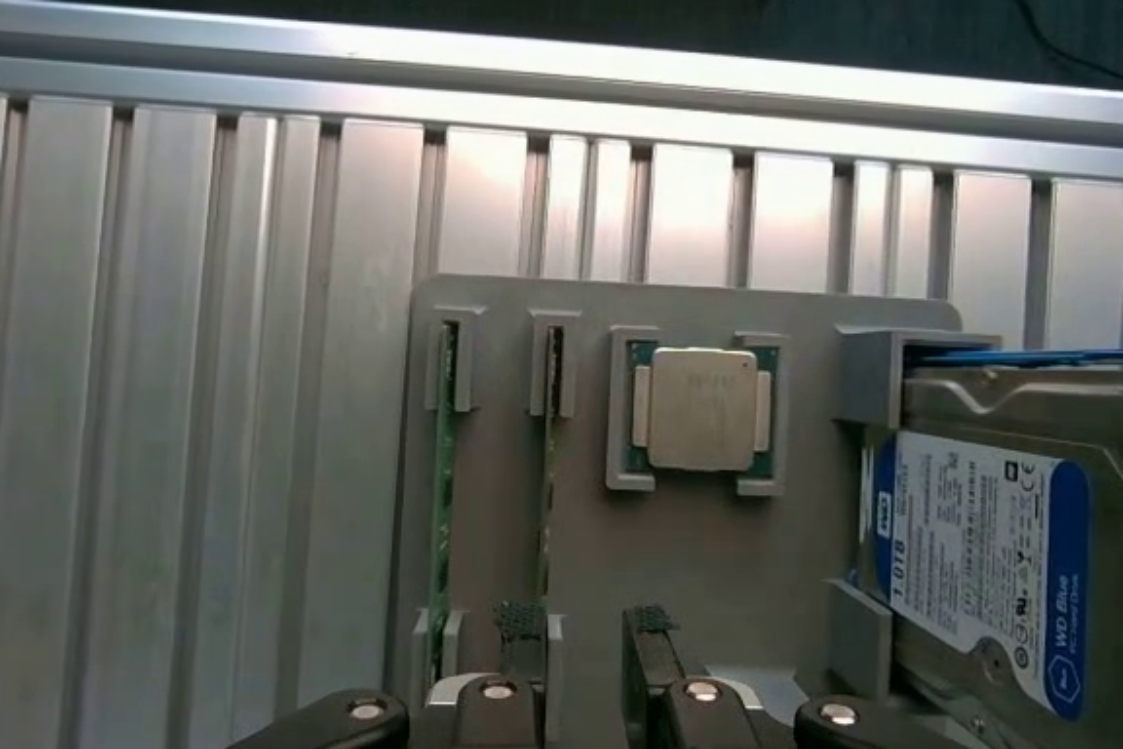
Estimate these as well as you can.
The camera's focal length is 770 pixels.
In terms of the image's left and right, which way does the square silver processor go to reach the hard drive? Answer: right
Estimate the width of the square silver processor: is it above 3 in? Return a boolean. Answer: False
